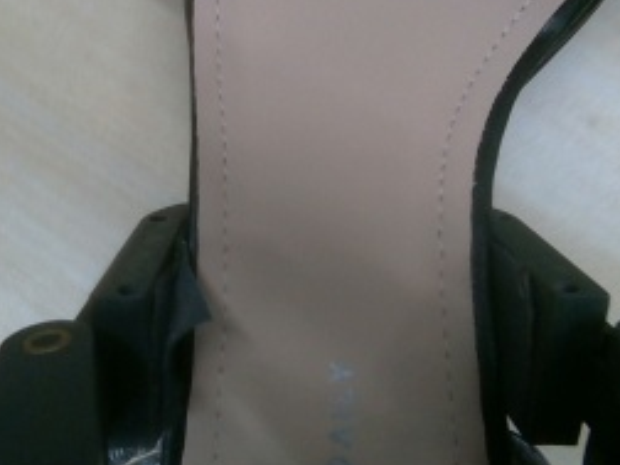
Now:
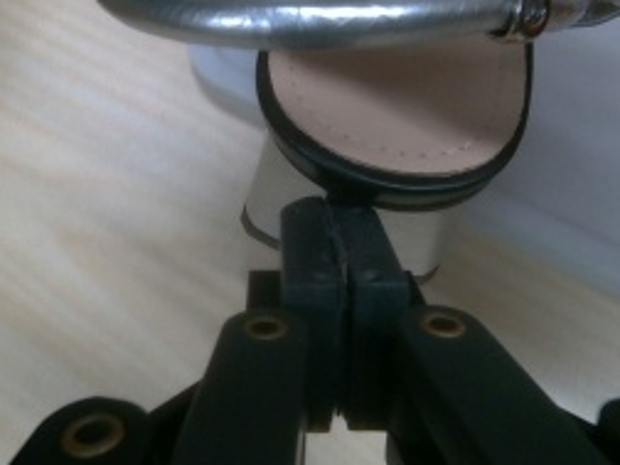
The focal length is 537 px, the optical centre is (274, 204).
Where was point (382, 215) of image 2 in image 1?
out of view
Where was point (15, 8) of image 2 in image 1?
out of view
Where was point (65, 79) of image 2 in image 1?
out of view
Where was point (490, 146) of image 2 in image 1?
moved
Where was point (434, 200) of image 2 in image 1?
out of view
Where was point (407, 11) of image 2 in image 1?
out of view
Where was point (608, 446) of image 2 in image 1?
on the gripper
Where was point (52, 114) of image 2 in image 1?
out of view
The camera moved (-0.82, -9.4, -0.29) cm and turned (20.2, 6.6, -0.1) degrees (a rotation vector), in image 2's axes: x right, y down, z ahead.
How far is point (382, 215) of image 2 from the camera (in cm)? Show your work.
In image 1: out of view, so can't triangulate
Estimated depth ≈ 9.8 cm
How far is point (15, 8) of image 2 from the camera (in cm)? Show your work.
In image 1: out of view, so can't triangulate
Estimated depth ≈ 19.9 cm
